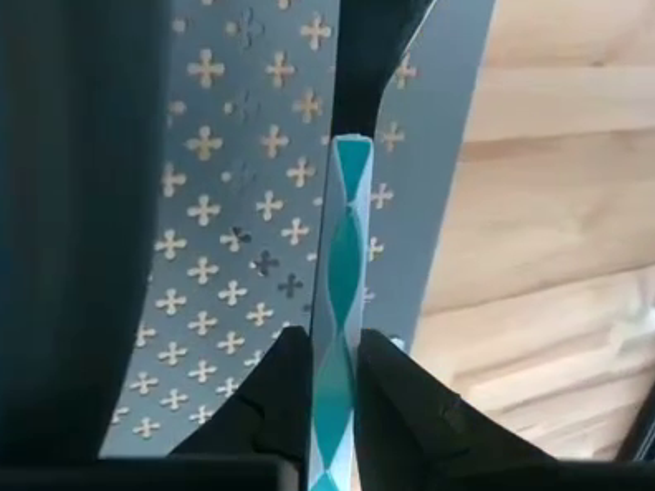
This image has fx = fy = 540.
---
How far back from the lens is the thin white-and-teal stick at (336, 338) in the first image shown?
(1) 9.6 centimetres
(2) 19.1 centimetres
1
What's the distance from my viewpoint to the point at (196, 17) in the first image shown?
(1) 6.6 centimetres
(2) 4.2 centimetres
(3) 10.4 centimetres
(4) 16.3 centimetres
3
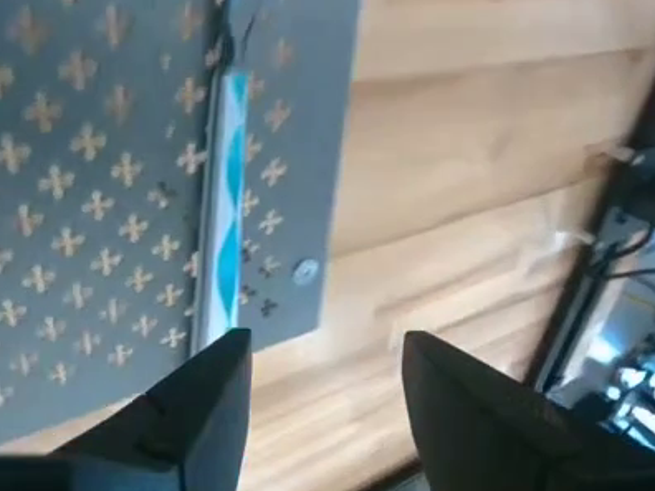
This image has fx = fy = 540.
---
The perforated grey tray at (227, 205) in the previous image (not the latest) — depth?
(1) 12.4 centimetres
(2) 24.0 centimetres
1
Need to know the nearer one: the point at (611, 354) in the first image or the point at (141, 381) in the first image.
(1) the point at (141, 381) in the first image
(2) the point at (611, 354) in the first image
1
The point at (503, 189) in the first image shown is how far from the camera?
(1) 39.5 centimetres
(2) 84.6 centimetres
1
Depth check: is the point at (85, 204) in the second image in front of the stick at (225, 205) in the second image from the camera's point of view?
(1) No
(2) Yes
2
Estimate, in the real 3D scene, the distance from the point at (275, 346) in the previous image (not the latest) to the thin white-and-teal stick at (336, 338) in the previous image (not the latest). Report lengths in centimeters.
1.1 centimetres
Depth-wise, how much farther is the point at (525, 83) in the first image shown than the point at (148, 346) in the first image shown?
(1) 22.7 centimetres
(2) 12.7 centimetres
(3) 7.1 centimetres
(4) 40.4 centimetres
1
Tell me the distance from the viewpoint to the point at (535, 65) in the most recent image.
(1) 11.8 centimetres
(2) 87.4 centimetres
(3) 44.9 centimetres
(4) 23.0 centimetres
3
